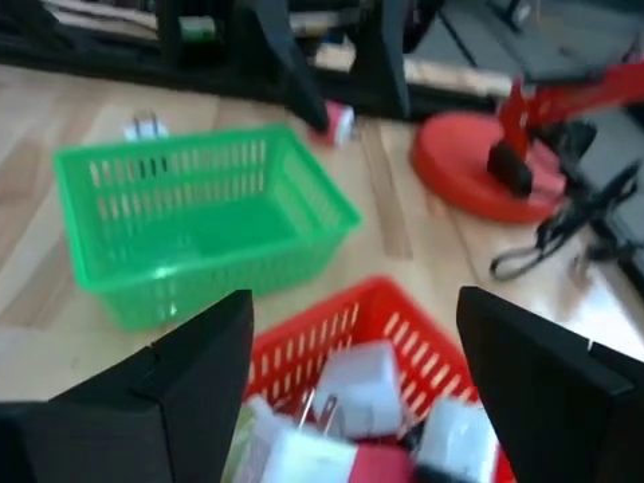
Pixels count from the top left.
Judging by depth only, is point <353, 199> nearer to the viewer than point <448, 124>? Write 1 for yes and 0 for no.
1
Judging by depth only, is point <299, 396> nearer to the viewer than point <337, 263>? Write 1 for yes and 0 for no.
1
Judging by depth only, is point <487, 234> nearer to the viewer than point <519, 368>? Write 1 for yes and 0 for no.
0
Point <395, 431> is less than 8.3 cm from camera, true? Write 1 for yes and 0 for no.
0
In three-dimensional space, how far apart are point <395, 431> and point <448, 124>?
approximately 32.3 cm
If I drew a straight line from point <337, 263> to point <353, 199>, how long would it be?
approximately 7.5 cm
